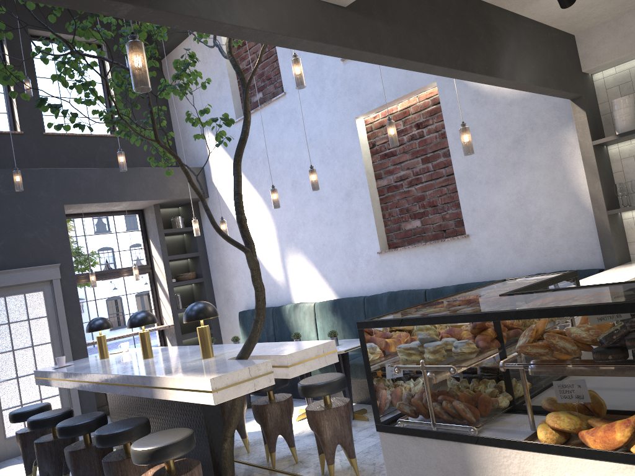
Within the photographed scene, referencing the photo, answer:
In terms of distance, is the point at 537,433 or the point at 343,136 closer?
the point at 537,433

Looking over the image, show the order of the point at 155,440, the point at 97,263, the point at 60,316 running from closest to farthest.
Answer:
the point at 155,440 → the point at 60,316 → the point at 97,263

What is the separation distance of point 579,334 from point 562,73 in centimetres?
310

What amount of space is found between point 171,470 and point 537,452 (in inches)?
88.6

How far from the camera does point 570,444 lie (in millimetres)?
1655

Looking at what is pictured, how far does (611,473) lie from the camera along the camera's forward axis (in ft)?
5.17

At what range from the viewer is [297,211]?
7319mm

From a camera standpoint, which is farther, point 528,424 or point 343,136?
point 343,136

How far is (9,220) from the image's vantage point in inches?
271

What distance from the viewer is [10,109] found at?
7.96m

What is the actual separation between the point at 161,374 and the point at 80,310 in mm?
4249

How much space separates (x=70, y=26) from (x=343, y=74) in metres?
3.80

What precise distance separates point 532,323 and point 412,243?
4500 millimetres

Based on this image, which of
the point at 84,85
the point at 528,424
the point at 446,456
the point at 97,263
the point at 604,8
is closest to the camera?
the point at 528,424

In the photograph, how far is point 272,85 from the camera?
7.67 metres

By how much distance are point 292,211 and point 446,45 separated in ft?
14.9

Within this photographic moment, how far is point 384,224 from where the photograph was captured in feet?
21.2

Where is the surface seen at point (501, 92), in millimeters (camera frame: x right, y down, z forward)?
(1700, -1394, 5067)

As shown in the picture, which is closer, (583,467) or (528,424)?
(583,467)

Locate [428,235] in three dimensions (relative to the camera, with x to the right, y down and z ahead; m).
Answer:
(1.22, -0.08, 6.01)

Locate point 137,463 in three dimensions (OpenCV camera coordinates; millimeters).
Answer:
(-1009, 1241, 3091)

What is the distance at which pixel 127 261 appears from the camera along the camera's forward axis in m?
8.58

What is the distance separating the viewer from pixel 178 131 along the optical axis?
368 inches
